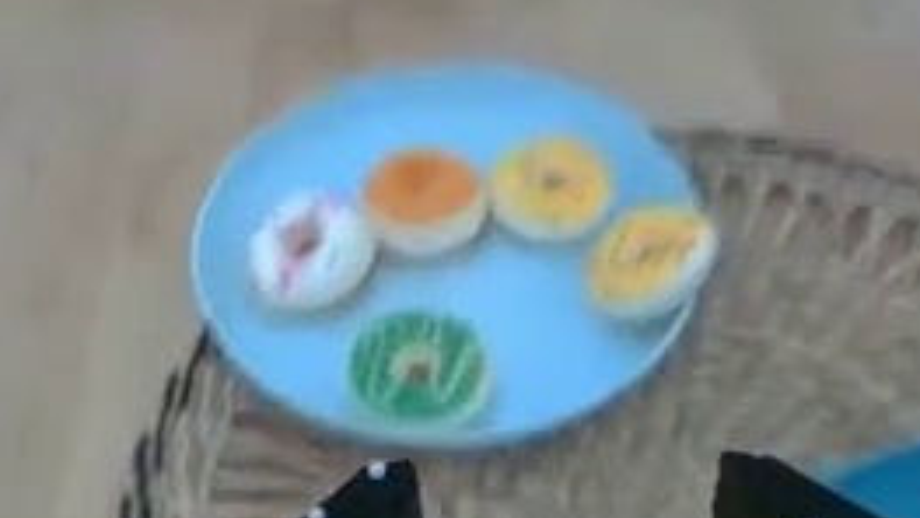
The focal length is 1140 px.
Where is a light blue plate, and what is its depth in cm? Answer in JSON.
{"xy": [554, 341], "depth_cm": 39.9}
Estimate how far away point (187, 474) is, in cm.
37.3
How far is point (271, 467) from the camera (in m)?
0.373
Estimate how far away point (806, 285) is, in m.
0.421
